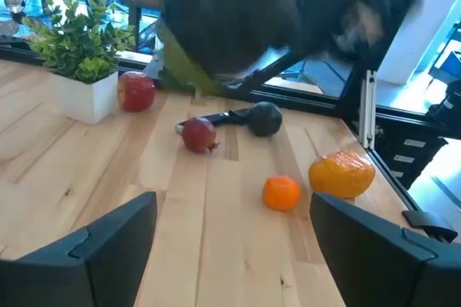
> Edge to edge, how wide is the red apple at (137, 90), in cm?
5.7 centimetres
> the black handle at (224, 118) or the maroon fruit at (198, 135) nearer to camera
the maroon fruit
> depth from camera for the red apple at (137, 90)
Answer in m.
0.433 metres
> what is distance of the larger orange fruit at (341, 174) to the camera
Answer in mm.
333 millimetres
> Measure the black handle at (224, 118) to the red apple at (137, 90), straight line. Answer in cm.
15.0 centimetres
